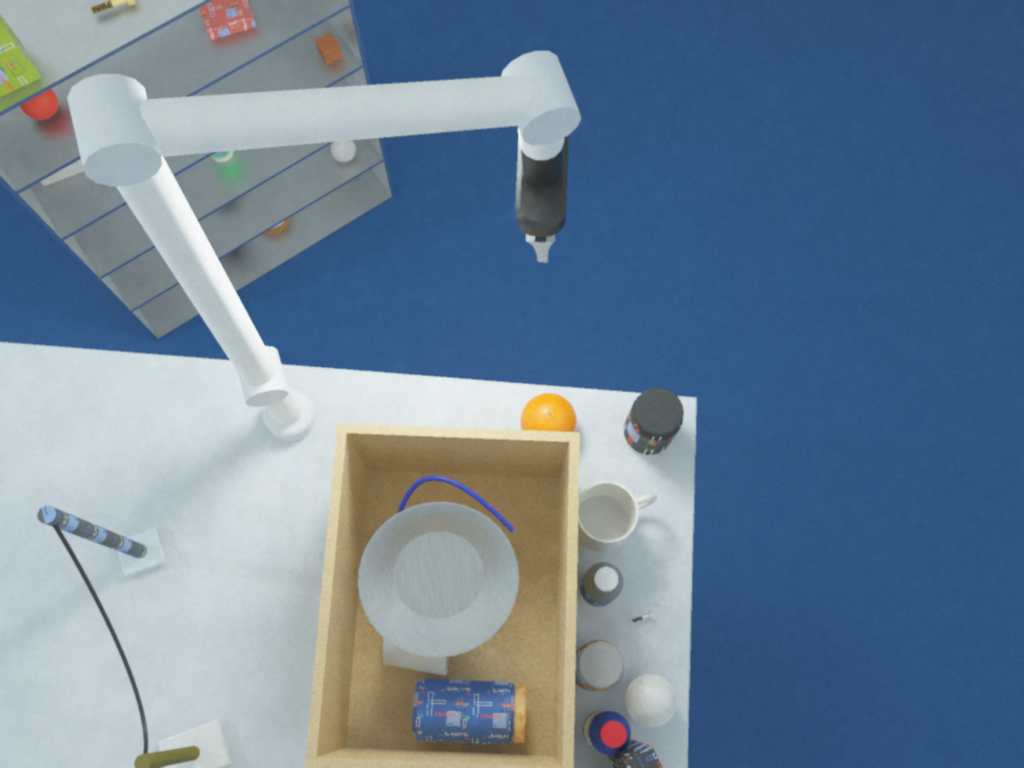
The plate at column 438, row 579 is how far from the mug at column 608, row 515?
Answer:
~0.29 m
Please tell me the depth of the ball at column 650, row 700 as seen from the camera.
Answer:
~1.27 m
Is the jar at column 469, row 711 out past 3 m from the camera? Reply YES or NO.
Answer:
NO
Along the viewing direction, how far away is the plate at column 438, row 579?
Answer:
~1.24 m
How far does point column 630, row 696 lie from the point of view of this shot?
Answer:
~1.29 m
Need depth of the mug at column 608, row 515 from the camera.
Answer:
~1.41 m
